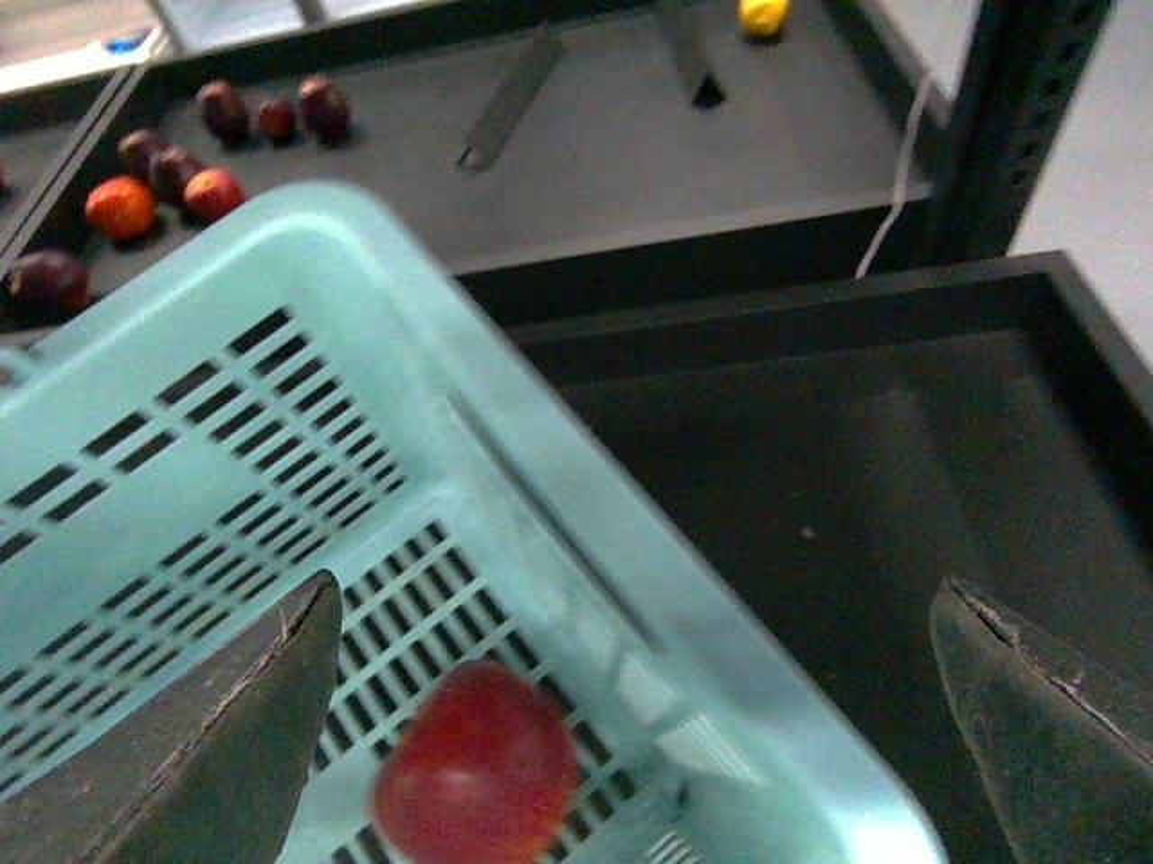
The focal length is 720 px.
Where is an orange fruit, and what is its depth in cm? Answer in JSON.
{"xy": [121, 206], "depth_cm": 100.2}
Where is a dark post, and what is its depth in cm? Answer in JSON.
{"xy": [1018, 110], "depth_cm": 54.4}
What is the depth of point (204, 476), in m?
0.285
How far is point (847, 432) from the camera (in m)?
0.640
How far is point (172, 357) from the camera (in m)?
0.242
